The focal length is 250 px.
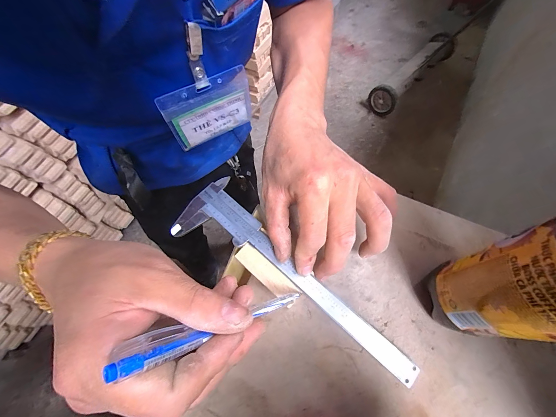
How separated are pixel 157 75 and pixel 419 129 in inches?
65.21

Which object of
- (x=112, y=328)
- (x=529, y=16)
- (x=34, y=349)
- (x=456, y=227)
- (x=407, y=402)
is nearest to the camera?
(x=112, y=328)

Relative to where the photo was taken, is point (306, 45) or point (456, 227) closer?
point (456, 227)

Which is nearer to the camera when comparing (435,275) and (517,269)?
(517,269)

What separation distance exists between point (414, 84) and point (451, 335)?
1.799m

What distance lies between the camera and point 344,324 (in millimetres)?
196

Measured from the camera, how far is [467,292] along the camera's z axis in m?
0.153

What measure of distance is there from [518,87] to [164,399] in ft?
4.898

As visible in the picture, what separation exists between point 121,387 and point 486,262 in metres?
0.185

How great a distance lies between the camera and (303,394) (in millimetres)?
185

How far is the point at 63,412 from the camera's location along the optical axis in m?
0.996

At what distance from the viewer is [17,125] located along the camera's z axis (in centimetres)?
69.6

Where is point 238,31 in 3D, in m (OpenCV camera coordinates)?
(-0.037, -0.168, 0.242)

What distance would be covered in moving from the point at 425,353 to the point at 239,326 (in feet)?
0.519

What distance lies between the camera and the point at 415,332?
19.9 cm

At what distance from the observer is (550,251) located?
103 mm

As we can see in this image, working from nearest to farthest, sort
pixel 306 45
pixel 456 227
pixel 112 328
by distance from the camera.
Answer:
pixel 112 328 < pixel 456 227 < pixel 306 45

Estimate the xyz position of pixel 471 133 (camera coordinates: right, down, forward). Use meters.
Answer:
(1.009, -0.391, 1.318)

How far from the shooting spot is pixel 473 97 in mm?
1497

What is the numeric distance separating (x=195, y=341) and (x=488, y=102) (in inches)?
66.14

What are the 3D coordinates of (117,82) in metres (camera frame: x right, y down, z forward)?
(-0.160, -0.126, 0.256)

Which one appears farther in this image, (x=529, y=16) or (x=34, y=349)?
(x=529, y=16)

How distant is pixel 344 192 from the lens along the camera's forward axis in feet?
0.593
